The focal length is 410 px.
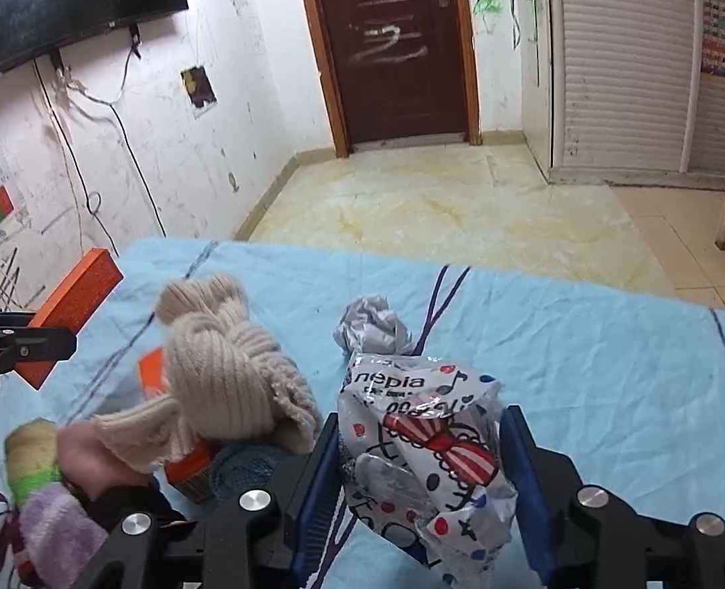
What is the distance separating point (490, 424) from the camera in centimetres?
9.8

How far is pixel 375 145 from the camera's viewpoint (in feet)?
8.149

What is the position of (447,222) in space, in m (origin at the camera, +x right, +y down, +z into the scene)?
(0.356, -0.308, 1.693)

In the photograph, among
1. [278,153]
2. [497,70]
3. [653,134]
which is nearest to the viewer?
[653,134]

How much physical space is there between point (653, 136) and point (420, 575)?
213.0cm

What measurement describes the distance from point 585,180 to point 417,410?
2.044 metres

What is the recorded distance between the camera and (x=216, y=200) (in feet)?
5.578

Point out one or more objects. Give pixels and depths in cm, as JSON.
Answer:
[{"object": "tissue wrapper", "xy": [426, 453], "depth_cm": 9.2}]

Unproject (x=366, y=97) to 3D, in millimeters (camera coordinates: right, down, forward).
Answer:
(-8, -1191, 2278)

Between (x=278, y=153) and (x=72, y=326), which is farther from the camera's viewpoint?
(x=278, y=153)

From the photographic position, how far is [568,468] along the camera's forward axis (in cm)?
7.8

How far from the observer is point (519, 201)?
67.61 inches

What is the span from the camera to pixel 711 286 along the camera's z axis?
3.562ft

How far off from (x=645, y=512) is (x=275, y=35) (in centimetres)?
259.1

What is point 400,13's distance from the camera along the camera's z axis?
190.9cm

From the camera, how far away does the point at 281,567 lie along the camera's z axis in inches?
2.51

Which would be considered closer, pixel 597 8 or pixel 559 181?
pixel 597 8

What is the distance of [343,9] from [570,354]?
7.977 ft
